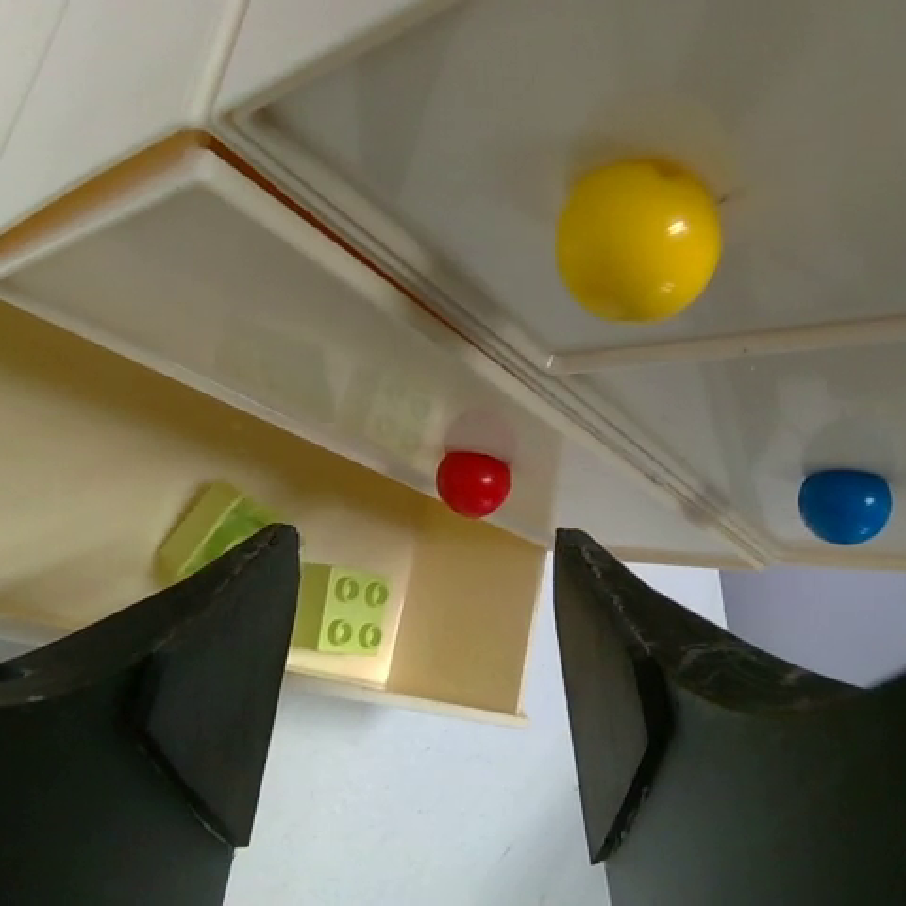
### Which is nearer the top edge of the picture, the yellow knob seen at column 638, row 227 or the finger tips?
The yellow knob seen at column 638, row 227

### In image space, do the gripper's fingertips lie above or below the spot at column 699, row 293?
Below

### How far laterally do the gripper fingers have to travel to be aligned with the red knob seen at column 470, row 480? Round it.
1 centimetre to the right

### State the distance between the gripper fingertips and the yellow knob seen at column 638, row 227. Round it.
About 8 centimetres

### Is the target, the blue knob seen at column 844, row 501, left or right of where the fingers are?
Right

